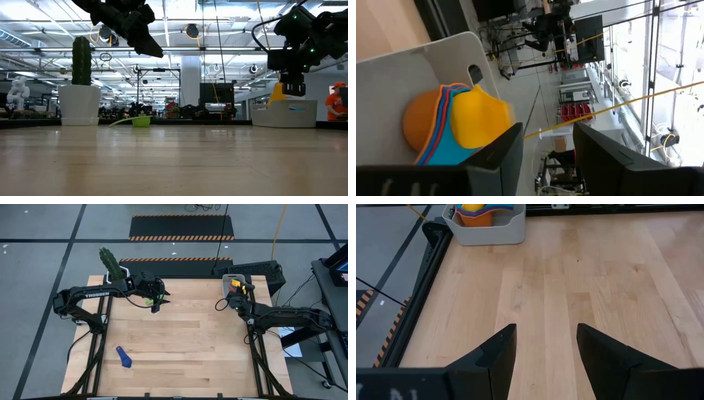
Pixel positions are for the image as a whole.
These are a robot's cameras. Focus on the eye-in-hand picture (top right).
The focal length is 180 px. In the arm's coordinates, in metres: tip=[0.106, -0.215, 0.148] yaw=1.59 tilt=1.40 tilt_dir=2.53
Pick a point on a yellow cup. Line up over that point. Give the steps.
Yellow cup: at (478, 117)
Going straight down, the gripper lands at: (359, 148)
Gap right in the image ≈ 0.039 m
Gap up in the image ≈ 0.035 m
Image right, in the arm's axes = (cos(yaw), sin(yaw)) = (cos(1.59), sin(1.59)) = (-0.019, 1.000)
Image up, in the arm's axes = (-sin(yaw), cos(yaw)) = (-1.000, -0.019)
Move = gap right · image right + gap up · image up = 0.039 · (-0.019, 1.000) + 0.035 · (-1.000, -0.019) = (-0.036, 0.038) m
Target = tip + move = (0.106, -0.215) + (-0.036, 0.038) = (0.070, -0.177) m
Distance to move = √((-0.036)² + 0.038²) = 0.052 m
Already lined up (within 0.02 m)? 0.052 ≥ 0.02, so no
